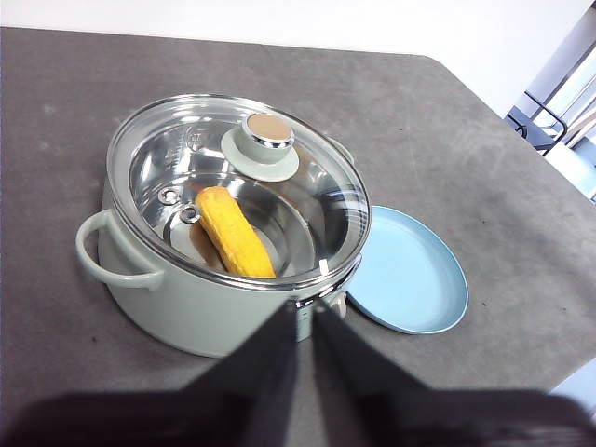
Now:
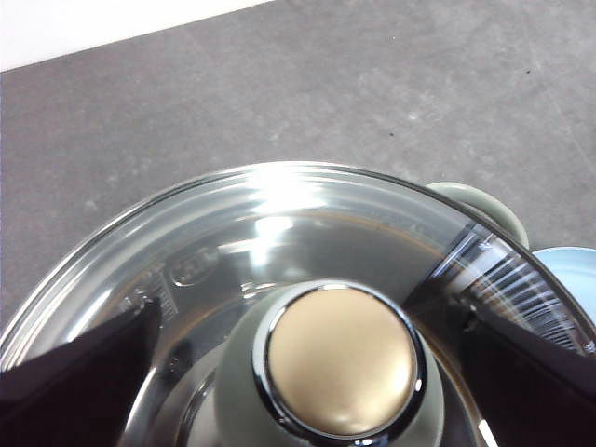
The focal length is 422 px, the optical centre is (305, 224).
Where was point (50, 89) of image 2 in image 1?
[94, 50]
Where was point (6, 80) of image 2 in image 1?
[63, 36]
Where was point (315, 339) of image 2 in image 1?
[262, 125]
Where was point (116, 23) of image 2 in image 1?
[146, 24]
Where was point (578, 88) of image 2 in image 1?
[427, 146]
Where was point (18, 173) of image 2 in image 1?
[69, 91]
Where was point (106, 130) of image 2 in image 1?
[131, 84]
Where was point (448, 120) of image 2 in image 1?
[346, 140]
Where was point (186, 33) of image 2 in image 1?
[191, 45]
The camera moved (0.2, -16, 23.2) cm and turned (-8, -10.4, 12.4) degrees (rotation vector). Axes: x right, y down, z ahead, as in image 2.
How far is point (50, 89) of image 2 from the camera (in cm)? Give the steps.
In image 1: (94, 50)
Lens distortion: small
Corrected for the turn = (94, 50) rotated by (8, 10.4, -12.4) degrees = (136, 36)
Shift in x = 136 - 50 = 86 px
Pixels from centre = 136 - 305 = -169 px
Depth = (focal length * move right - pixels from centre * move ahead) / shift = (422 * 0.2 - (-169) * 23.2) / 86 = (84.4 - (-3920.8)) / 86 = 4005.2 / 86 = 46.6 cm
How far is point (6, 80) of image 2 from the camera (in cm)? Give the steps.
In image 1: (63, 36)
Lens distortion: small
Corrected for the turn = (63, 36) rotated by (8, 10.4, -12.4) degrees = (106, 31)
Shift in x = 106 - 6 = 100 px
Pixels from centre = 106 - 305 = -199 px
Depth = (focal length * move right - pixels from centre * move ahead) / shift = (422 * 0.2 - (-199) * 23.2) / 100 = (84.4 - (-4616.8)) / 100 = 4701.2 / 100 = 47.0 cm
